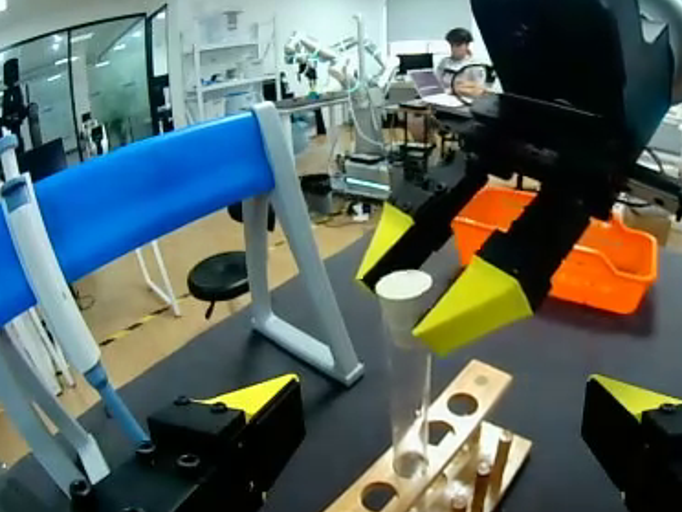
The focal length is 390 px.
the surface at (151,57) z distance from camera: 462.2 centimeters
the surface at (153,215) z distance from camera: 25.7 centimeters
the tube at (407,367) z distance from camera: 16.1 centimeters
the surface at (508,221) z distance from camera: 59.9 centimeters
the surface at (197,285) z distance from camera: 139.3 centimeters
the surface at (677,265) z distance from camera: 46.9 centimeters
